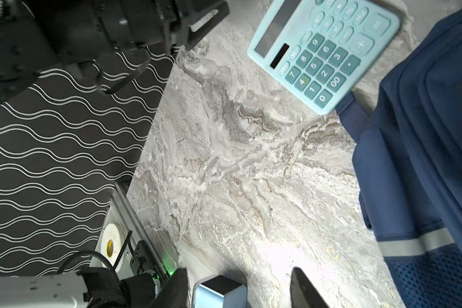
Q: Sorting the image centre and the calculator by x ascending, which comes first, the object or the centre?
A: the centre
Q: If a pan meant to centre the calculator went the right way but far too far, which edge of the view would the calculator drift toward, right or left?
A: left
